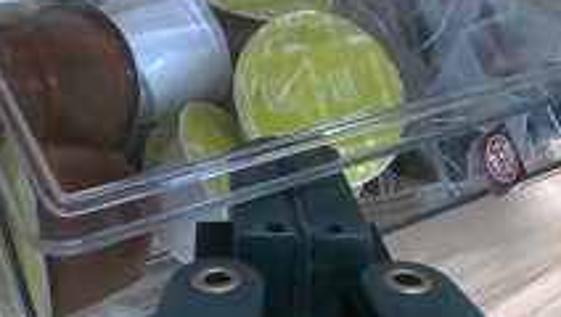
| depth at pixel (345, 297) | 8.8 centimetres |
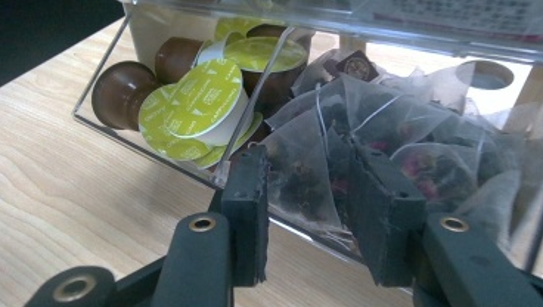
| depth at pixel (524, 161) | 11.0 centimetres |
